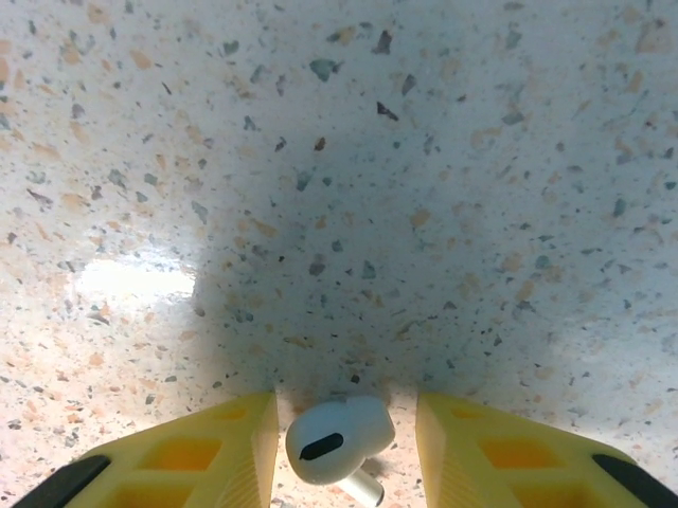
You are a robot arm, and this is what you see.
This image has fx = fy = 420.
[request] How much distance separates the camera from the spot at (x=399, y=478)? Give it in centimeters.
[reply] About 10.1 centimeters.
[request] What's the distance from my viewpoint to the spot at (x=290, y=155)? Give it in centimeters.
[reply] 7.0 centimeters from the camera.
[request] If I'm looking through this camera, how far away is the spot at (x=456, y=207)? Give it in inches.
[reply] Around 2.9 inches.
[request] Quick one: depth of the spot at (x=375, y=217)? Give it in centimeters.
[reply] Maybe 7.4 centimeters.
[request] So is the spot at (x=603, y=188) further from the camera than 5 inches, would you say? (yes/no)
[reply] No.
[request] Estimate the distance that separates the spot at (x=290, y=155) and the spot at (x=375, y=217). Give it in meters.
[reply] Roughly 0.018 meters in a straight line.
